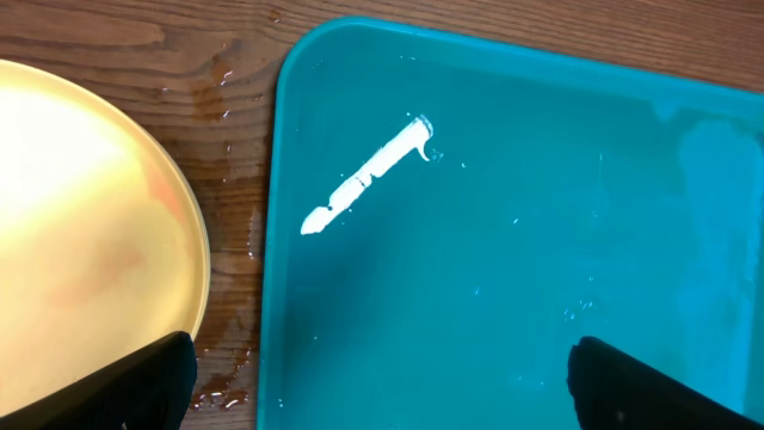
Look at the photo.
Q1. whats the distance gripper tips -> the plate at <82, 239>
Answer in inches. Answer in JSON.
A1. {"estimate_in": 7.1}

